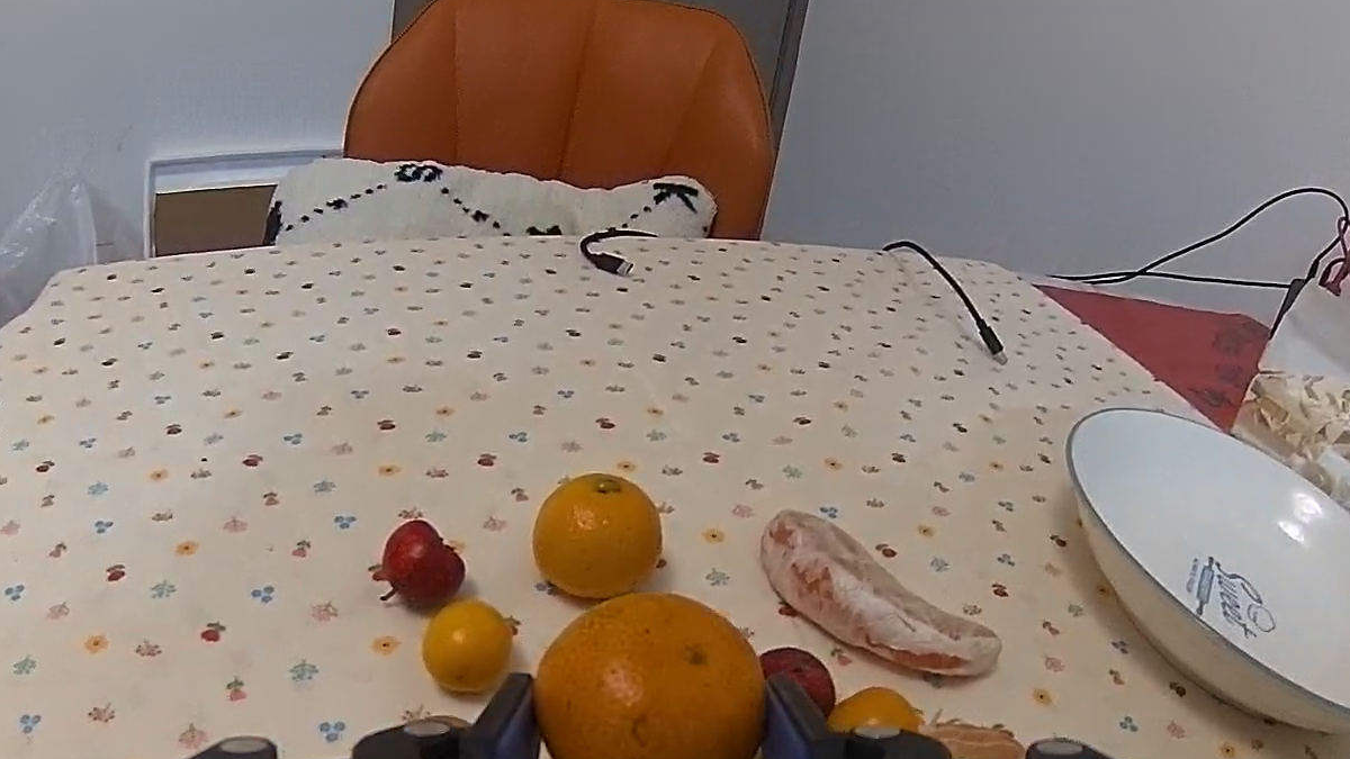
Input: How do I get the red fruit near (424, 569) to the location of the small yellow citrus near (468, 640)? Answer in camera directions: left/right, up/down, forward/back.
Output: Right: 0.018 m, down: 0.016 m, back: 0.022 m.
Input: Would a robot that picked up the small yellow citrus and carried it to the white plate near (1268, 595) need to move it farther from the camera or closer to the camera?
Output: Farther.
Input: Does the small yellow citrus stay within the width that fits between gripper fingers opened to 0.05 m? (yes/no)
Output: Yes.
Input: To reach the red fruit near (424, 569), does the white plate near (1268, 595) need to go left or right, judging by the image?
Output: Left.
